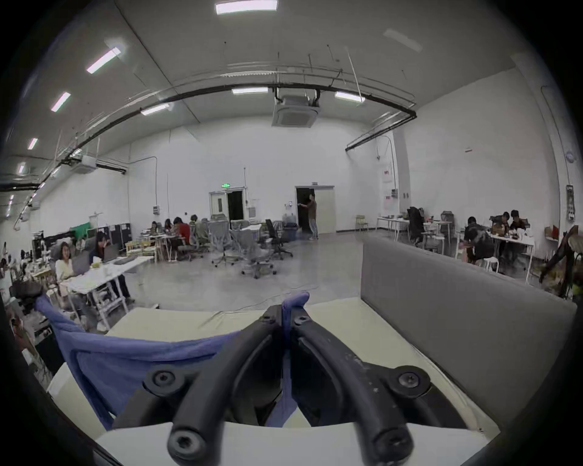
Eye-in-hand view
From this vantage point, how far off is the point at (258, 130)?
A. 10.8m B. 6.0m
Answer:
B
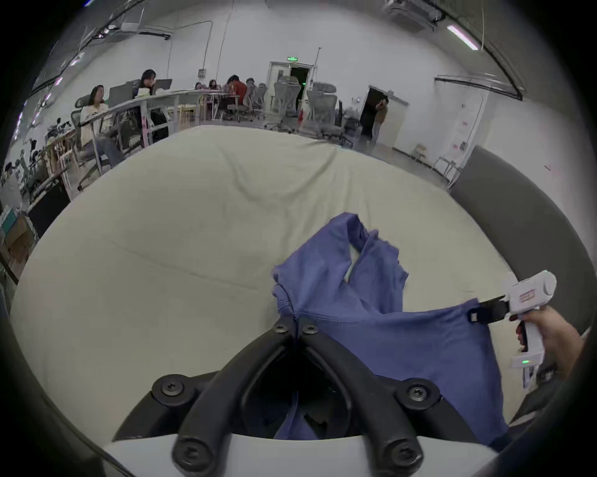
From this vantage point, how far off is the point at (210, 211)?
A. 0.7m B. 0.5m C. 1.0m D. 0.3m
Answer:
D
